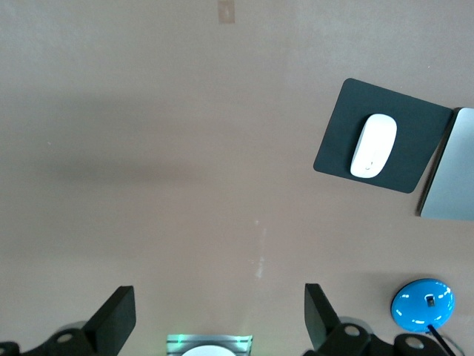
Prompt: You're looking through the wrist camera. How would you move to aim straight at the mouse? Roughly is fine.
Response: 0.23 m to the right / 0.10 m up.

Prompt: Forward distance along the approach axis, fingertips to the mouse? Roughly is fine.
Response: 0.31 m.

